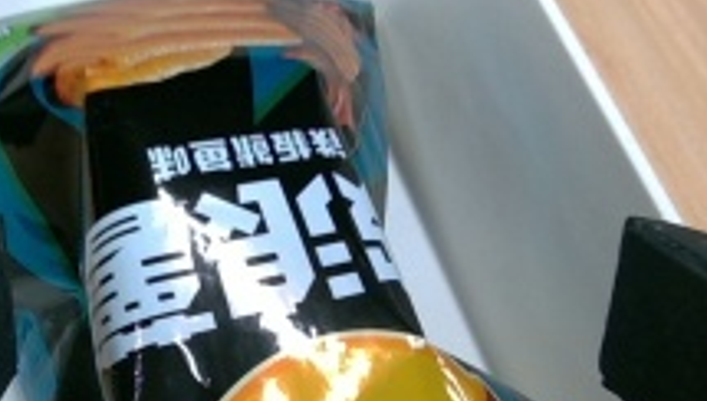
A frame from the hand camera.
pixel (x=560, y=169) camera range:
0.201 meters
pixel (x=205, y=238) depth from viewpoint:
0.106 meters
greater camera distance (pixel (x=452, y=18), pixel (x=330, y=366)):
pixel (x=452, y=18)
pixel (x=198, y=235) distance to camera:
0.107 meters
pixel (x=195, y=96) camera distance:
0.121 meters
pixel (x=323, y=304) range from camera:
0.106 meters
